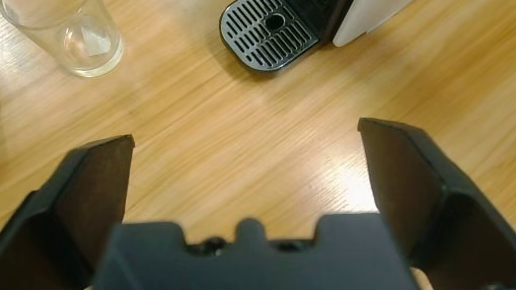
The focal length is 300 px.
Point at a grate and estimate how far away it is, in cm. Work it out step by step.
Position in the image: (263, 31)
Endpoints: (236, 1), (290, 62)
Apparent size = √((290 − 236)² + (62 − 1)²) = 81 px
Real size ≈ 8.2 cm
Distance from the camera = focal length × real size / apparent size = 300 × 8.2 / 81 = 30.4 cm
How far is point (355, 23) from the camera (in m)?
0.275
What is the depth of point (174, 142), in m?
0.290
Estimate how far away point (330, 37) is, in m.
0.298
